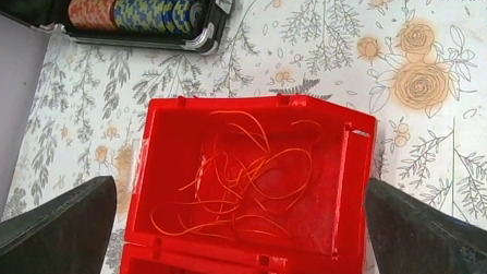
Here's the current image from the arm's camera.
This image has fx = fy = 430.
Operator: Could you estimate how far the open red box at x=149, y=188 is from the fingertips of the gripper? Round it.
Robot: Looks like 0.22 m.
